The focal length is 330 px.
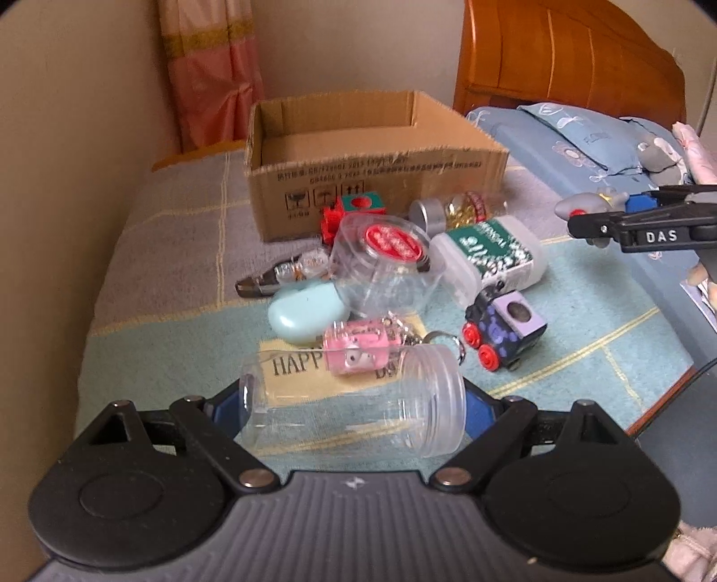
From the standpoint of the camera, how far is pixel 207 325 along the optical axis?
9.28 inches

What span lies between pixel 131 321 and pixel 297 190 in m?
0.177

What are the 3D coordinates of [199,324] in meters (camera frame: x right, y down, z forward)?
(-0.120, 0.018, 0.235)

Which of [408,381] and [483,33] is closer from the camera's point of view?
[408,381]

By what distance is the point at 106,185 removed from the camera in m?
0.355

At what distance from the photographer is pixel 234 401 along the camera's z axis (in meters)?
0.113

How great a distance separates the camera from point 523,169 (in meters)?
0.414

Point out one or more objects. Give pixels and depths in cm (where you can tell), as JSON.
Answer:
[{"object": "red label", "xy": [394, 242], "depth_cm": 22.8}, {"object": "clear plastic jar", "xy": [352, 403]}, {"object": "open brown cardboard box", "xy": [372, 175], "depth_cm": 26.5}, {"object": "mint green oval case", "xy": [307, 314], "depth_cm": 21.9}, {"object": "green label", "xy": [491, 255], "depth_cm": 22.9}, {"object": "pink charm keyring", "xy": [359, 347]}]

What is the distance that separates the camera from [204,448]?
0.068 m

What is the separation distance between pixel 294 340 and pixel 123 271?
19.8 cm

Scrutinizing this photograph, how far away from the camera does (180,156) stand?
0.431 meters

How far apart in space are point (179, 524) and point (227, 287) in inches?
9.27

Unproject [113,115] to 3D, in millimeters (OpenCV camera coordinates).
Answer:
(-380, -291, 357)

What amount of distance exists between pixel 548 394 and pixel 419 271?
0.417ft

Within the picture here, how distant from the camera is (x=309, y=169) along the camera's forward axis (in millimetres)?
245

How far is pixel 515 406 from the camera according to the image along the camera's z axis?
0.088 m

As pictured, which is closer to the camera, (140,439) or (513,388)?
(140,439)

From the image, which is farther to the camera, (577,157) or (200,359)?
(577,157)
